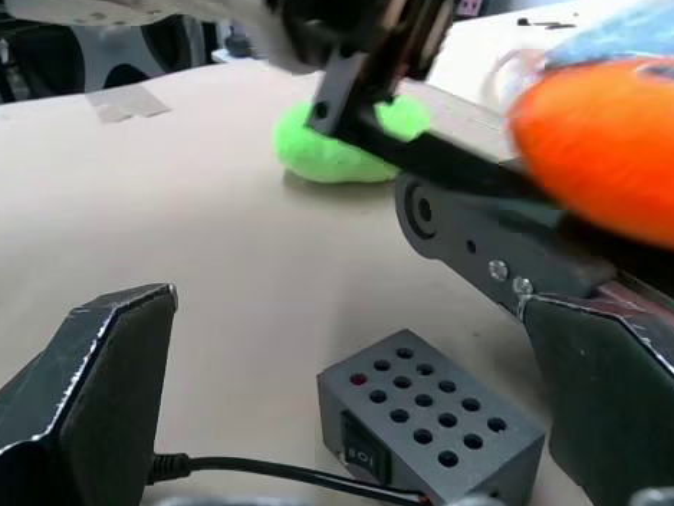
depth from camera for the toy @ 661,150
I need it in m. The depth is 0.15 meters.
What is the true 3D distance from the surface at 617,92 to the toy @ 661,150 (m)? About 0.02 meters apart.
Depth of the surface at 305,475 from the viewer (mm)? Depth: 176 millimeters.
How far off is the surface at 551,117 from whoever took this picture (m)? Its depth is about 0.16 meters.
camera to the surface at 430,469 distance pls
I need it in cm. 16 centimeters, roughly.
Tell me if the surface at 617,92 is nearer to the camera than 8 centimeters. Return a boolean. false
